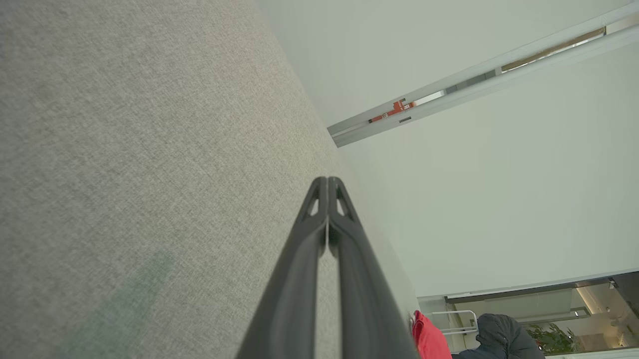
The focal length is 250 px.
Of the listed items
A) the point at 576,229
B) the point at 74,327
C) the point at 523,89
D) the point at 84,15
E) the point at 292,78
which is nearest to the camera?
the point at 74,327

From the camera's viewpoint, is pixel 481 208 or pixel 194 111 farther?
pixel 481 208

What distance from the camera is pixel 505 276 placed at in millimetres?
983

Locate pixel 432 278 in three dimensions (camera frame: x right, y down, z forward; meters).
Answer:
(0.507, 0.481, 1.073)

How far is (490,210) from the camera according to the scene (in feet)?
2.684

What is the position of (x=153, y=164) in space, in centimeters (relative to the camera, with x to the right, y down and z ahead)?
(-10.4, -0.5, 15.0)

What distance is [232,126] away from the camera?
0.217 meters

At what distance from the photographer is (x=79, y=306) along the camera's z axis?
0.106 meters

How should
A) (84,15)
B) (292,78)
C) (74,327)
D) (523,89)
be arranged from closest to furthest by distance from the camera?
(74,327), (84,15), (292,78), (523,89)

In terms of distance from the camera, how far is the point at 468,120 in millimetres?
677

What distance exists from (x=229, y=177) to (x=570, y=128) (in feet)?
2.871

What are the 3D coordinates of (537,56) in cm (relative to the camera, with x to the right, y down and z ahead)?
(52.6, -27.7, 55.9)

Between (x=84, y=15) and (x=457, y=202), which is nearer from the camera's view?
(x=84, y=15)

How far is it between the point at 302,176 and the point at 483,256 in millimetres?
984

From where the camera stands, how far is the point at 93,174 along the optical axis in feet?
0.400

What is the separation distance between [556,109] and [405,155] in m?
0.400

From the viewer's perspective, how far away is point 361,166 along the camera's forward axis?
0.828 m

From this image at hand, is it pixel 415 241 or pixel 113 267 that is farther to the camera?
pixel 415 241

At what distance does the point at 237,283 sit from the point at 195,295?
0.032 meters

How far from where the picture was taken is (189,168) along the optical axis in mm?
170

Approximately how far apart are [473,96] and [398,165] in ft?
0.933

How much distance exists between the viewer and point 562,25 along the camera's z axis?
51.5 cm

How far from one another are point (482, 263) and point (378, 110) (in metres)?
0.774
